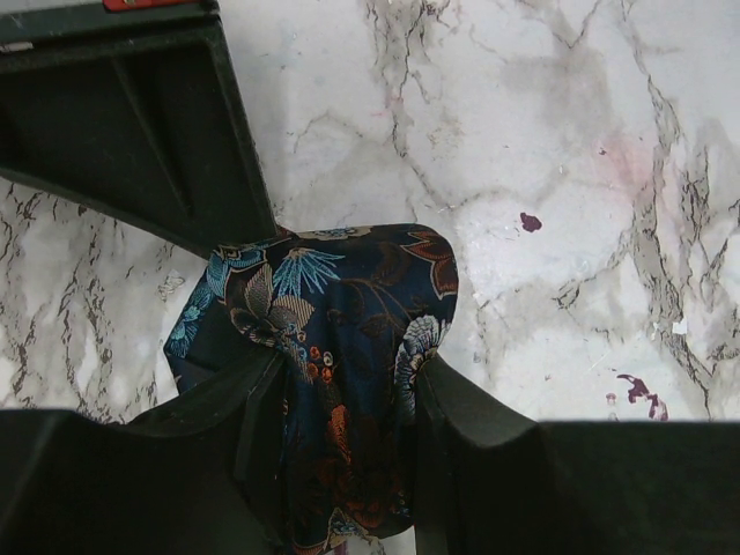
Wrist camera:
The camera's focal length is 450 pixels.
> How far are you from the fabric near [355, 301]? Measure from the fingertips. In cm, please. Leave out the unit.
5.3
